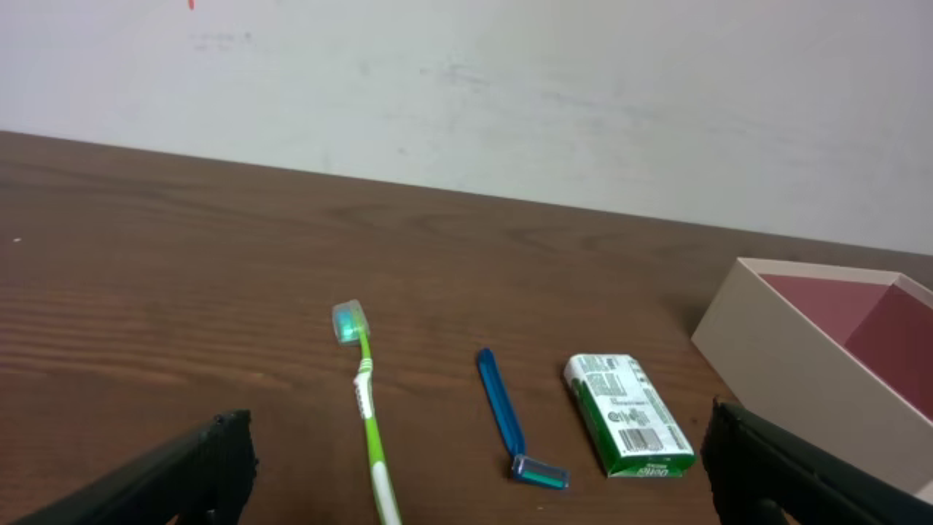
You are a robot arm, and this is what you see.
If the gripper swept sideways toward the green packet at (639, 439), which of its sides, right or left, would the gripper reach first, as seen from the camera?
Left

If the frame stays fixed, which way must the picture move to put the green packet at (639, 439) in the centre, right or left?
Left

